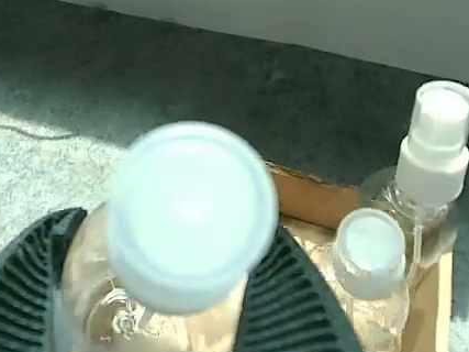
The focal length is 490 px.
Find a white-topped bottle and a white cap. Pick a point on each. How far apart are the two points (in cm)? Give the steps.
White-topped bottle: pixel (417, 193), depth ≈ 18.2 cm
White cap: pixel (435, 155), depth ≈ 17.0 cm
Offset across the image ≈ 1.4 cm
Depth offset = 18.2 − 17.0 = 1.2 cm
Distance = √(offset across the image² + depth offset²) = √(1.4² + 1.2²) = 1.8 cm
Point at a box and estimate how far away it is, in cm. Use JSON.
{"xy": [312, 204], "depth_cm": 27.8}
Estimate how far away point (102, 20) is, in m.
0.414
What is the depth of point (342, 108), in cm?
34.6
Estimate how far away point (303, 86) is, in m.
0.360
